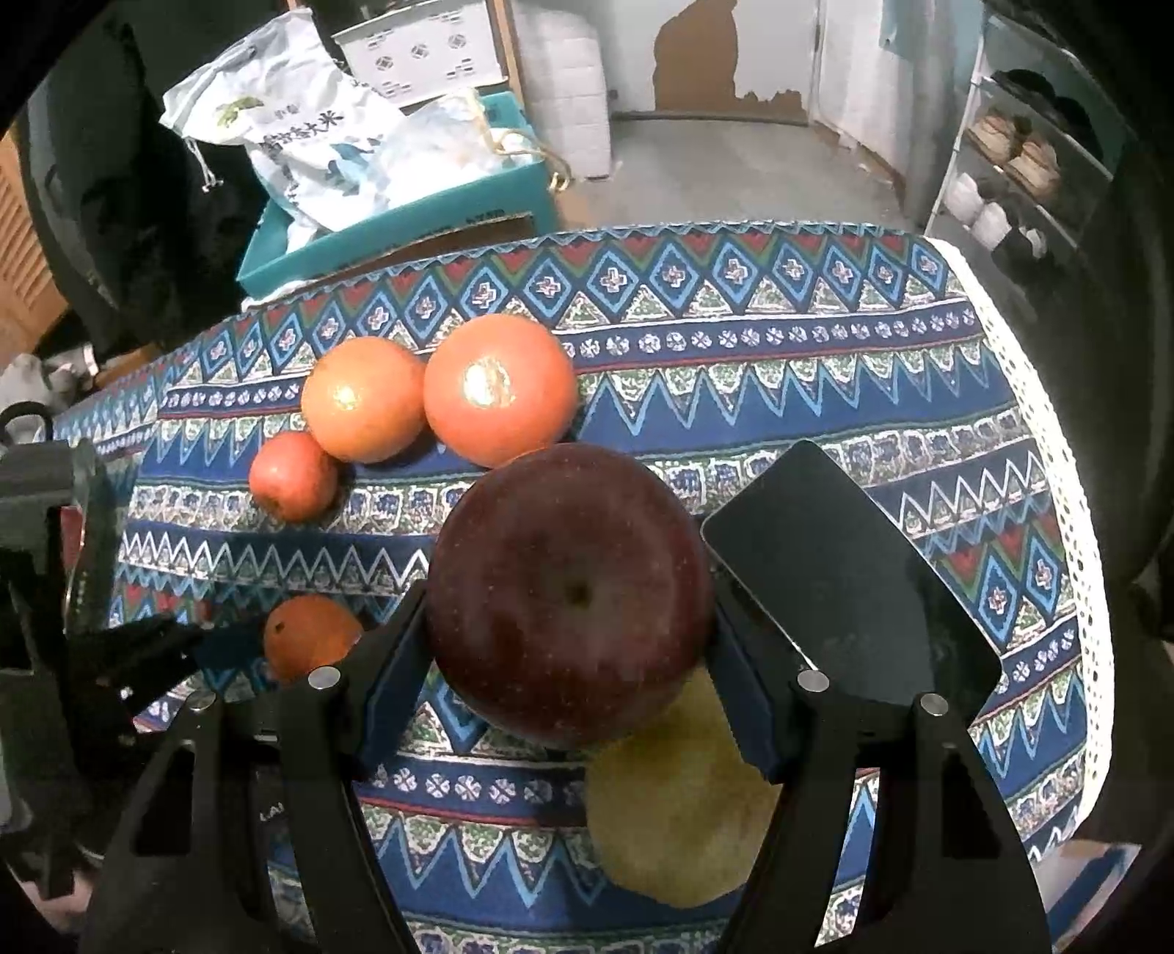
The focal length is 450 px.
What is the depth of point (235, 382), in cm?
25.1
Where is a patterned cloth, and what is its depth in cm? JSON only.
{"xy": [715, 346], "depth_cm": 22.4}
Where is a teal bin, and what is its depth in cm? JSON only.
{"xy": [519, 190], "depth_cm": 37.4}
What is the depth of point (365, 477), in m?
0.220
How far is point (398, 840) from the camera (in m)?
0.133
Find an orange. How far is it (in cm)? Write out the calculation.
Position in the image: (499, 382)
Opposite edges: (426, 416), (569, 359)
Size in the image = √((569 − 426)² + (416 − 359)²) = 154 px
Actual size ≈ 6.5 cm
Depth = focal length × actual size / size in the image = 450 × 6.5 / 154 = 19.0 cm
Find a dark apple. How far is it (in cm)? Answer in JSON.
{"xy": [569, 607], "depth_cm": 8.7}
